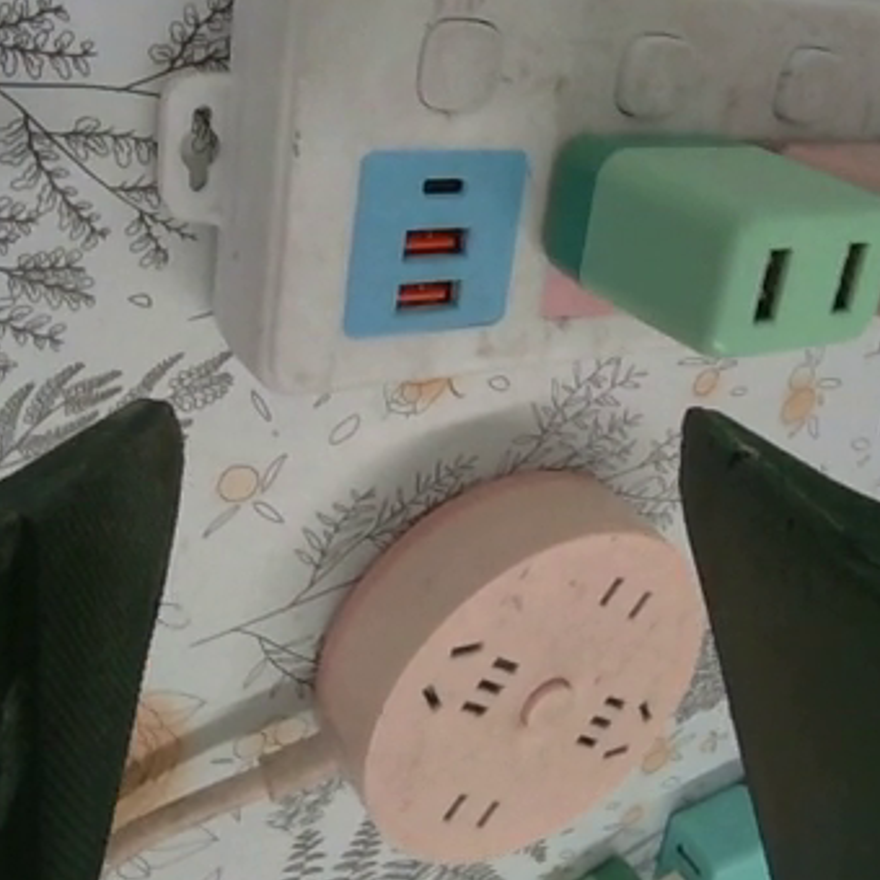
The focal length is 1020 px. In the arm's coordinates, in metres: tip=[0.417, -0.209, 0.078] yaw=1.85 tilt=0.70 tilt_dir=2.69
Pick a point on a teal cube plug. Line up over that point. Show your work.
Teal cube plug: at (713, 839)
Spot straight below the gripper: (339, 349)
Offset right in the picture ≈ 0.144 m
Offset up in the picture ≈ -0.230 m
Picture right, in the arm's axes = (cos(yaw), sin(yaw)) = (cos(1.85), sin(1.85)) = (-0.276, 0.961)
Picture up, in the arm's axes = (-sin(yaw), cos(yaw)) = (-0.961, -0.276)
Move = offset right * picture right + offset up * picture up = 0.144 * (-0.276, 0.961) + (-0.230) * (-0.961, -0.276) = (0.181, 0.202) m
Goal = tip + move = (0.417, -0.209) + (0.181, 0.202) = (0.598, -0.007) m
Length of the move = sqrt(0.181^2 + 0.202^2) = 0.271 m
Already lined up (within 0.02 m)? 0.271 >= 0.02, so no
